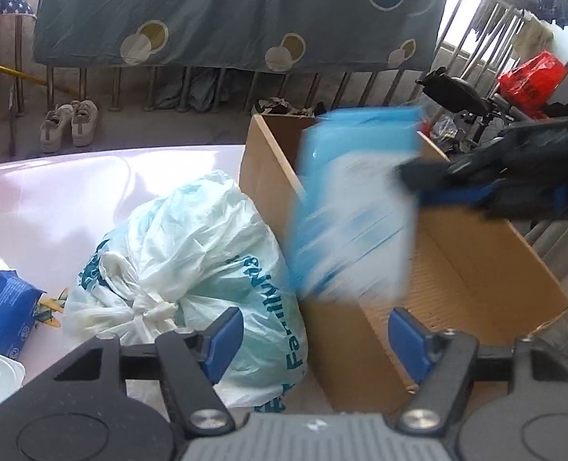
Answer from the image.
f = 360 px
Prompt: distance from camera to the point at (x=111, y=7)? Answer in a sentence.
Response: I'd say 101.3 cm.

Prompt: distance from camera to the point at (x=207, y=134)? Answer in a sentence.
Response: I'd say 141.1 cm.

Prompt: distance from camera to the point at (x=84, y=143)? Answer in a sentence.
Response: I'd say 114.7 cm.

